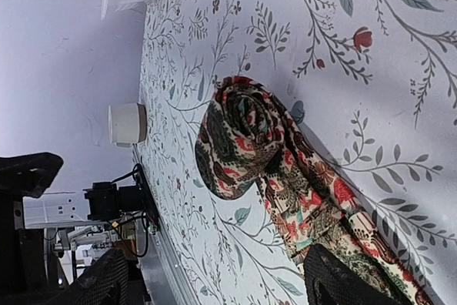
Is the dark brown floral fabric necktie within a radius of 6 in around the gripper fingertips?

Yes

